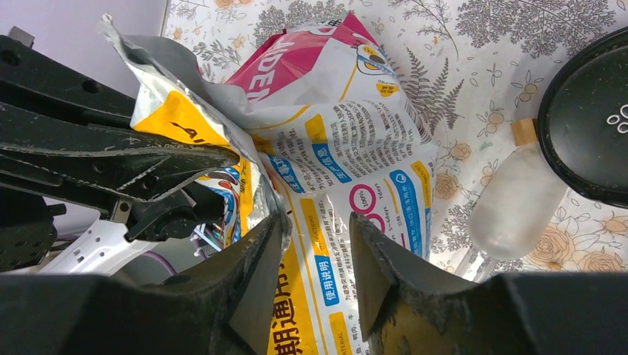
Relative to the camera, pixel x=504, y=65 sits at a depth of 30cm.
Relative to the camera, pixel x=122, y=160 sits at a depth of 19cm.
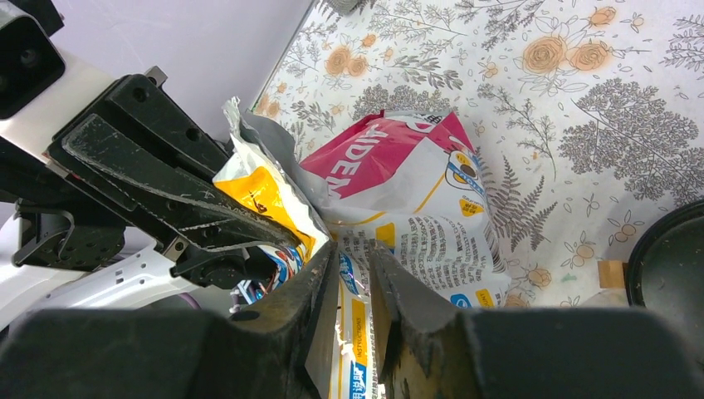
Relative to the camera, pixel x=587, y=178 sits at a depth of 32cm.
Relative to the camera, pixel x=307, y=219 sits at a depth of 16cm.
